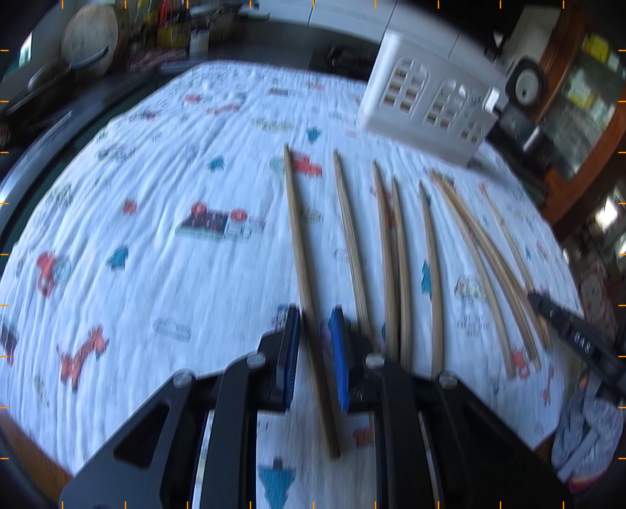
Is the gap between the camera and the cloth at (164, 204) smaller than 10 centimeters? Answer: No.
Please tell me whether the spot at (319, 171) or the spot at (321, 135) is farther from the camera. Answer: The spot at (321, 135) is the more distant one.
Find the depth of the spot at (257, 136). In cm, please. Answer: I'd say 21.8 centimeters.
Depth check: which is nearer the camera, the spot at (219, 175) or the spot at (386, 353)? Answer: That would be the spot at (386, 353).
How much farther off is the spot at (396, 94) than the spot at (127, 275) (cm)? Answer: About 12.9 centimeters.
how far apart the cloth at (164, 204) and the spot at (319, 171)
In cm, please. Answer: Roughly 13.1 centimeters in a straight line.
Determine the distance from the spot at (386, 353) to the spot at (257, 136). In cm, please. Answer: approx 22.0 centimeters
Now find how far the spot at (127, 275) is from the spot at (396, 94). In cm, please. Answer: Roughly 32.6 centimeters.
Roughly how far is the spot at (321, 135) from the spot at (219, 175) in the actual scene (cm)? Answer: I'd say 13.0 centimeters.
